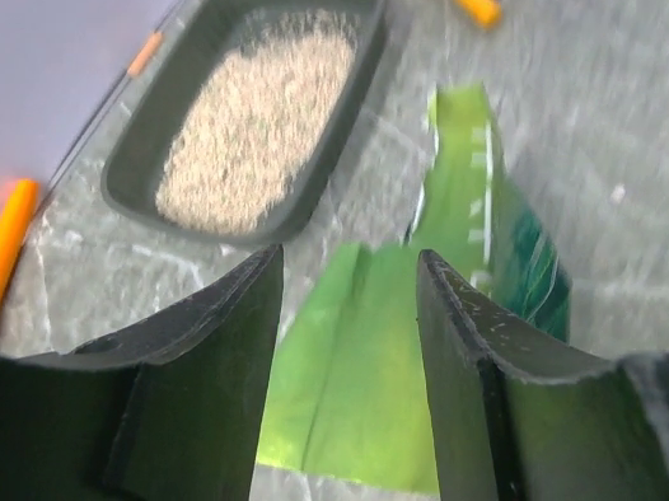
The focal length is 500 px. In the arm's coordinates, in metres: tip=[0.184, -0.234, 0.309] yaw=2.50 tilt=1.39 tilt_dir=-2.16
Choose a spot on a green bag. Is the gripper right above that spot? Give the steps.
Green bag: pixel (347, 417)
Where the gripper would land: (468, 393)
Error right in the image ≈ -0.037 m
Error up in the image ≈ -0.034 m
Image right, in the arm's axes = (cos(yaw), sin(yaw)) = (cos(2.50), sin(2.50)) = (-0.801, 0.598)
Image up, in the arm's axes = (-sin(yaw), cos(yaw)) = (-0.598, -0.801)
Move = error right · image right + error up · image up = -0.037 · (-0.801, 0.598) + (-0.034) · (-0.598, -0.801) = (0.050, 0.005) m
Goal = tip + move = (0.184, -0.234) + (0.050, 0.005) = (0.234, -0.229) m
Distance to move = √(0.050² + 0.005²) = 0.050 m
Lined up (within 0.02 m)? 0.050 ≥ 0.02, so no
